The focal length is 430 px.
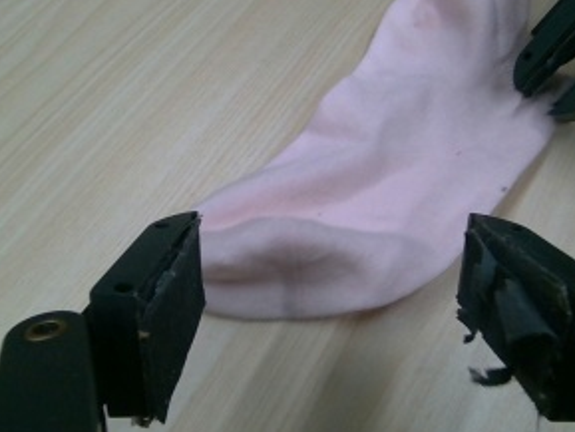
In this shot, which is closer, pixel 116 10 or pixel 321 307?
pixel 321 307

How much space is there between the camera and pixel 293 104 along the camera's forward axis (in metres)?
0.18

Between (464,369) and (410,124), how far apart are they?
0.284 feet

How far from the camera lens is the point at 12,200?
16.2cm

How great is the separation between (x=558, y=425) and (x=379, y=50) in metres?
0.15

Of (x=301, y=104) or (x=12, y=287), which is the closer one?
(x=12, y=287)

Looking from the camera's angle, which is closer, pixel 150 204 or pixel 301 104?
pixel 150 204

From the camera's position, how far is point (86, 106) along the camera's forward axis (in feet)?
0.60

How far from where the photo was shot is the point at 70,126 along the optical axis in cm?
17.8

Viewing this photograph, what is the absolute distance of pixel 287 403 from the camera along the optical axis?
0.13m

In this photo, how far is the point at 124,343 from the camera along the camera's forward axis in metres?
0.07

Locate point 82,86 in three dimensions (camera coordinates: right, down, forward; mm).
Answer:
(-89, -56, 188)

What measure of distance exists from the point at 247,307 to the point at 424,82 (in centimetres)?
11.1

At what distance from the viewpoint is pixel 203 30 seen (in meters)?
0.20

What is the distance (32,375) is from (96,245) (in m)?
0.10

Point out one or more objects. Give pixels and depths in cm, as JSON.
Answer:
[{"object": "sock", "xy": [311, 271], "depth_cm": 11.9}]

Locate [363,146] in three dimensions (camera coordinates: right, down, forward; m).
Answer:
(0.026, -0.024, 0.148)

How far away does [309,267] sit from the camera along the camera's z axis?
4.66 inches
